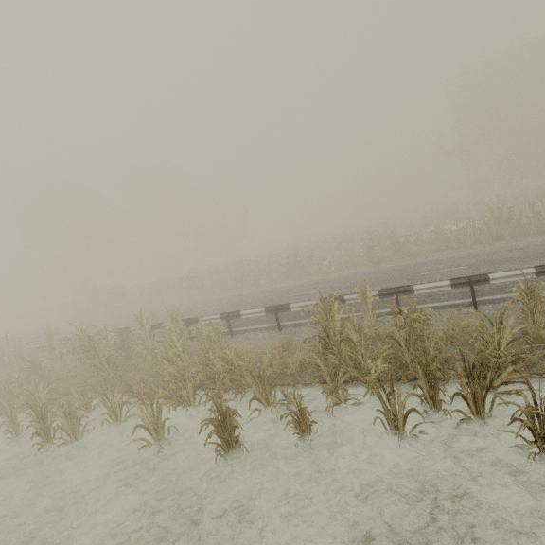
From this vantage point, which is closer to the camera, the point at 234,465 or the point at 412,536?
the point at 412,536

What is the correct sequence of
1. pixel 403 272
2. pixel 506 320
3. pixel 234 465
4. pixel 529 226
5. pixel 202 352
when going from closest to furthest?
pixel 234 465 → pixel 202 352 → pixel 506 320 → pixel 403 272 → pixel 529 226

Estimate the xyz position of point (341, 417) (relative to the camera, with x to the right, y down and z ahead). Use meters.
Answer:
(1.47, 3.13, 6.63)

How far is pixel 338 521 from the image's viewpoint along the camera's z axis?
462cm

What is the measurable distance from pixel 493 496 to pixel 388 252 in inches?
609

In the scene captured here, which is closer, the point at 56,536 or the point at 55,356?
the point at 56,536

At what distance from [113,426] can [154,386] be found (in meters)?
1.34

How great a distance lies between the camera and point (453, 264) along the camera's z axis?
42.9 ft

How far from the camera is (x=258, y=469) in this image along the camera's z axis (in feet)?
19.7

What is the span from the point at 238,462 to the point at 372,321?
491cm

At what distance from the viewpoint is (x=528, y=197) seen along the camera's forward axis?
25.3 metres

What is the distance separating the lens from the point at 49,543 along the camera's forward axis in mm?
5466

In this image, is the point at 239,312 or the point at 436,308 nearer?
the point at 436,308

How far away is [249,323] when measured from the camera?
12475mm

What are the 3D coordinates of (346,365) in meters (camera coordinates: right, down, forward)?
(1.72, 2.17, 7.14)

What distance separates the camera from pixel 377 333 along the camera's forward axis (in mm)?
8278

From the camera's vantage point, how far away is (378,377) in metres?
6.19

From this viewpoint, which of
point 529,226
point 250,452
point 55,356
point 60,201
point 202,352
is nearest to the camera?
point 250,452

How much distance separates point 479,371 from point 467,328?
8.87 ft
